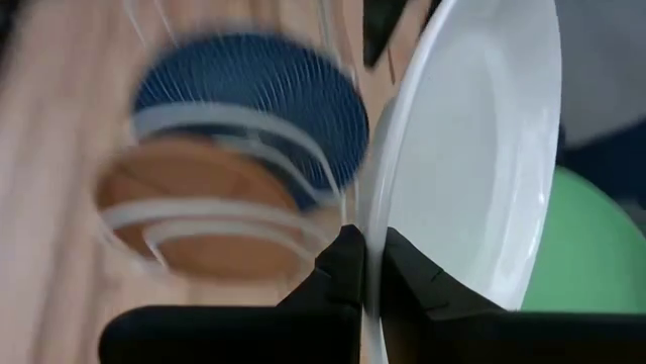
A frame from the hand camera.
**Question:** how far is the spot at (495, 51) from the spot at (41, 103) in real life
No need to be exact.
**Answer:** That's roughly 22 inches.

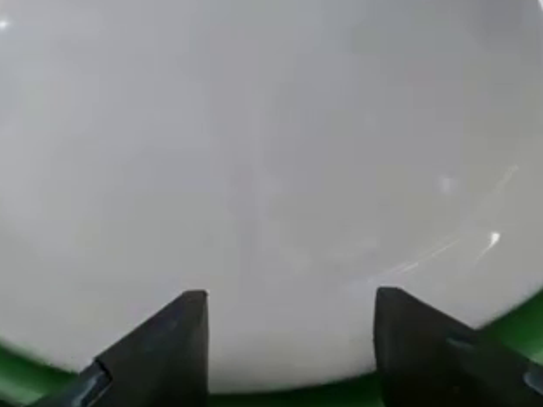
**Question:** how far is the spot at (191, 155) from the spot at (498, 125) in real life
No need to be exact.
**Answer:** That's roughly 3 inches.

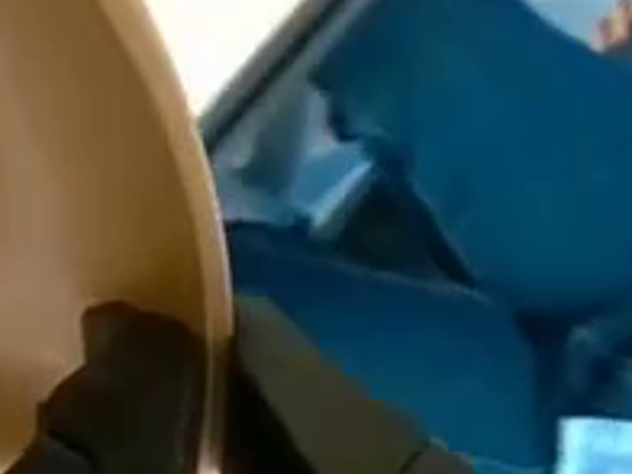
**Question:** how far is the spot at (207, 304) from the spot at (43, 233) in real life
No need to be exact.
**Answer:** That's roughly 1 inch.

